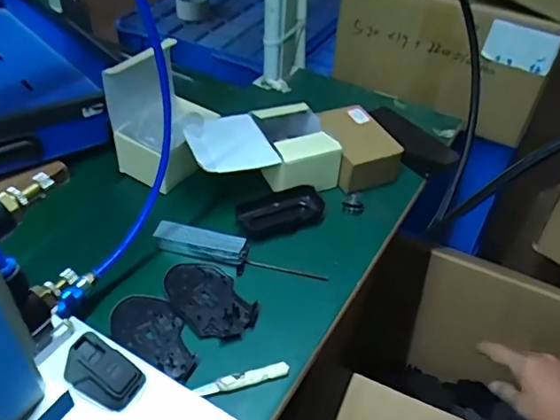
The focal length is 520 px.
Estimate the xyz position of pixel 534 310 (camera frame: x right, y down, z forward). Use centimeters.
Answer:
(46.3, 18.3, 96.9)

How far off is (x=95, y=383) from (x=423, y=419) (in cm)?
43.3

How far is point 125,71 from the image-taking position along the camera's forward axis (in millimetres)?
616

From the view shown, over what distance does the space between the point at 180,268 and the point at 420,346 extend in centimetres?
63.3

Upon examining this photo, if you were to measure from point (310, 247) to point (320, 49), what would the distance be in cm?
63.6

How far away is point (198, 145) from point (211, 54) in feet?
1.814

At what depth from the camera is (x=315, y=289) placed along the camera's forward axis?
1.957ft

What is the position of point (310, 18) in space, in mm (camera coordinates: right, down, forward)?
(84, -531, 1445)

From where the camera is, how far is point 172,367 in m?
0.501

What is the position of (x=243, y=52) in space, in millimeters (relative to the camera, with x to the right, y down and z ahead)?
(-79, -335, 1102)

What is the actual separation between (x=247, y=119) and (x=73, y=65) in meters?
0.411

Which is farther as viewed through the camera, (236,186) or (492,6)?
(492,6)

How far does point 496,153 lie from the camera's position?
3.070 ft

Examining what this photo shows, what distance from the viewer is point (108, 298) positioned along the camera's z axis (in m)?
0.614

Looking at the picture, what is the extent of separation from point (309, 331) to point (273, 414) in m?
0.099

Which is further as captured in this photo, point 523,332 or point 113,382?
point 523,332

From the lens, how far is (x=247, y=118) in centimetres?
71.3

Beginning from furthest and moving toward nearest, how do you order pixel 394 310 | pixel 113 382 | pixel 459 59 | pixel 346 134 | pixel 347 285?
pixel 394 310 > pixel 459 59 > pixel 346 134 > pixel 347 285 > pixel 113 382

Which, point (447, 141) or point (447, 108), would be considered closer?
point (447, 141)

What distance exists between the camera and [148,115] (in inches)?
25.94

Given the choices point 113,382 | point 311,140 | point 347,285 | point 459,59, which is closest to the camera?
point 113,382

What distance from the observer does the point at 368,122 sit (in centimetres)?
74.7

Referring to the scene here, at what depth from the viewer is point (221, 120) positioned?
0.698m
